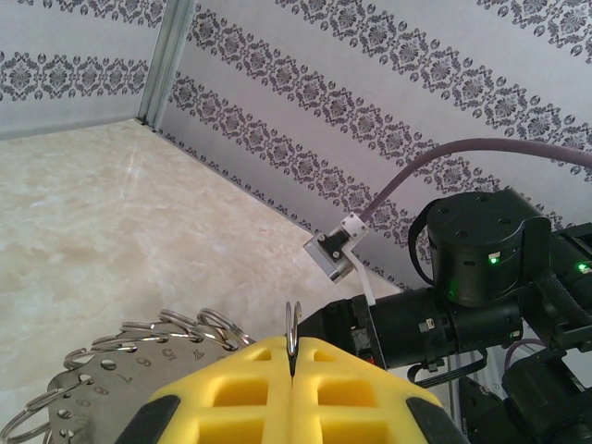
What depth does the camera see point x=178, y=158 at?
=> About 26.6 inches
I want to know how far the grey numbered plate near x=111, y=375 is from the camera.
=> About 5.1 inches
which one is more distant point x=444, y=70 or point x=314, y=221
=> Point x=314, y=221
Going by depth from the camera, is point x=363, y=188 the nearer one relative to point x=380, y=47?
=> No
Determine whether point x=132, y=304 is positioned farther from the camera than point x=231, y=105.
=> No
